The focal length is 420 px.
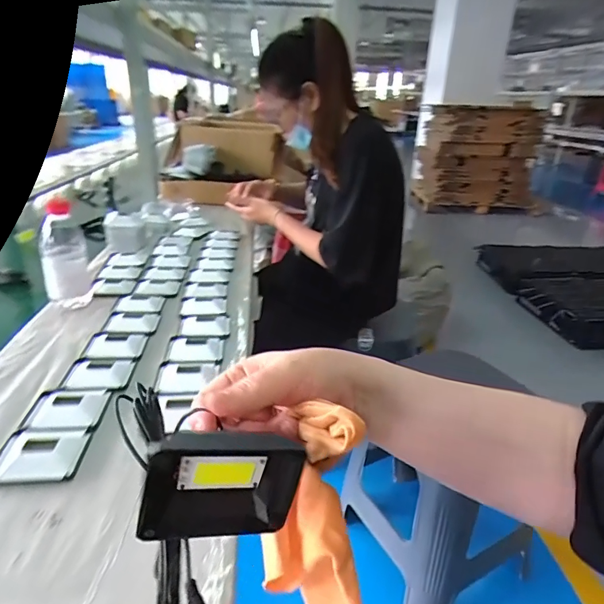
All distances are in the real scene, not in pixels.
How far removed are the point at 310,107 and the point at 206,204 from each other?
1.760ft

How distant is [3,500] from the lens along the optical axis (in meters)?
0.38

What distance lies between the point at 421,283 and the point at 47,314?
1687 mm

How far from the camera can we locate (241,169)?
1.50m

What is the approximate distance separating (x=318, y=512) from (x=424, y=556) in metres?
0.90

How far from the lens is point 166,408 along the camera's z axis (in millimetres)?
475

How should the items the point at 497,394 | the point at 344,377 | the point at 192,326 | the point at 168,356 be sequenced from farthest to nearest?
1. the point at 192,326
2. the point at 168,356
3. the point at 497,394
4. the point at 344,377

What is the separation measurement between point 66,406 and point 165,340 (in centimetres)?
18.7

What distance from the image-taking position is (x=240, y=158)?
1.46 meters

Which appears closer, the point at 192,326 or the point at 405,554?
the point at 192,326

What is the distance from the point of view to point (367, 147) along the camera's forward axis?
89.4 centimetres

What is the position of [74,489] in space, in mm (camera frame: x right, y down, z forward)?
(-208, 172, 389)

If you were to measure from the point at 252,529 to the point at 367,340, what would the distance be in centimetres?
95.9

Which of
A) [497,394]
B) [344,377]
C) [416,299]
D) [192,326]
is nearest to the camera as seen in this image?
[344,377]

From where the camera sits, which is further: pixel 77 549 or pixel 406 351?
pixel 406 351

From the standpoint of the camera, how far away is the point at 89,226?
3.672 feet

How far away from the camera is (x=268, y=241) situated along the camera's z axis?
2.15 m

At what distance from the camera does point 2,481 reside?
0.39 m

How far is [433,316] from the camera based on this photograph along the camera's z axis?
2153 mm

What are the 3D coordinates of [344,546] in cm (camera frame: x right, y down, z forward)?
(2.4, 14.0, 24.2)

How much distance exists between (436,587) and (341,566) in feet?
3.01

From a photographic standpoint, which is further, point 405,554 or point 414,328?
point 414,328

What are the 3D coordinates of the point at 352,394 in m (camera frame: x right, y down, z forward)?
(0.035, 0.063, 0.290)
